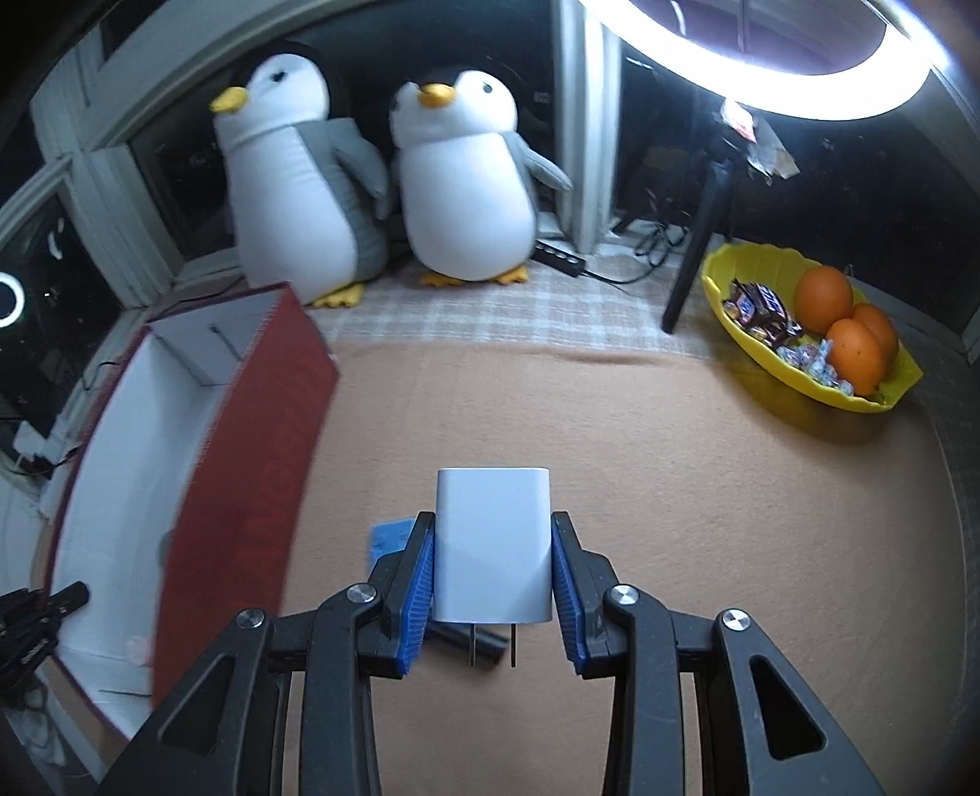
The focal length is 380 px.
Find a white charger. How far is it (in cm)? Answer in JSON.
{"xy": [491, 567], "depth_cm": 9.8}
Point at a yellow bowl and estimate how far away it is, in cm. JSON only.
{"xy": [773, 266], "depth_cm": 29.9}
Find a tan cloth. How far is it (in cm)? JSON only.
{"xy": [719, 487], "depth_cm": 22.2}
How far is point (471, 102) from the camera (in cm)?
21.0
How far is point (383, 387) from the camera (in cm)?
28.9
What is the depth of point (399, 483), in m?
0.244
